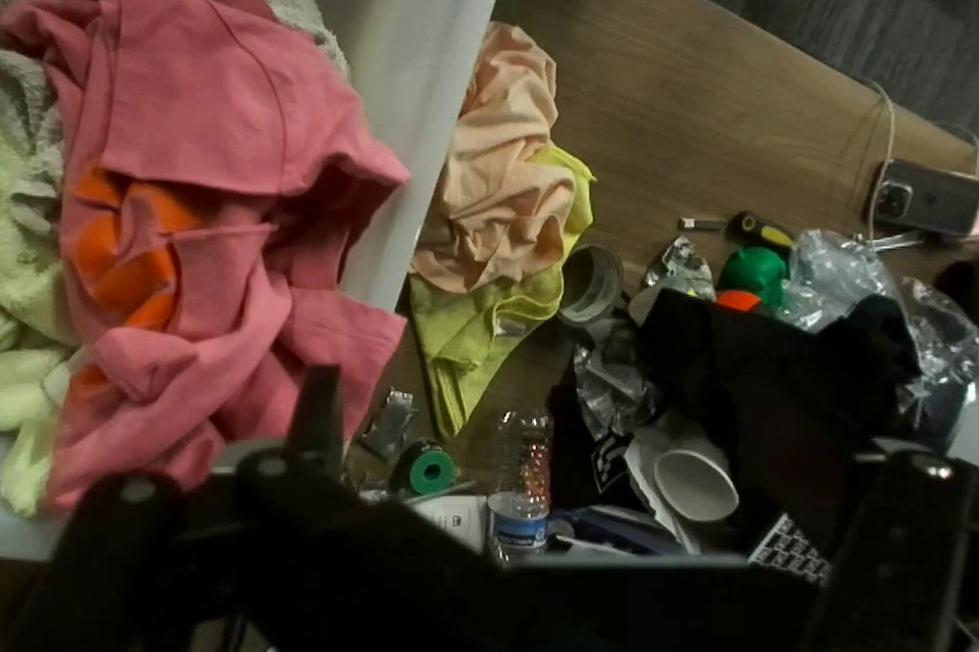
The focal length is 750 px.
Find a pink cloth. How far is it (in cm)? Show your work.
Location: (212, 114)
Endpoints: (61, 220), (400, 183)
Size in pixels = √((400 − 61)² + (220 − 183)²) = 341 px
Physical size ≈ 15.1 cm
Distance = focal length × physical size ÷ size in pixels = 750 × 15.1 ÷ 341 = 33.2 cm
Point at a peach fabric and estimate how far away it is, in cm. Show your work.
Location: (503, 199)
Endpoints: (478, 285), (551, 59)
Size in pixels = √((551 − 478)² + (285 − 59)²) = 237 px
Physical size ≈ 21.5 cm
Distance = focal length × physical size ÷ size in pixels = 750 × 21.5 ÷ 237 = 68.0 cm
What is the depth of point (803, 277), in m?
0.83
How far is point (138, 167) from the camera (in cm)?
32.6
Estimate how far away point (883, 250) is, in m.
0.93
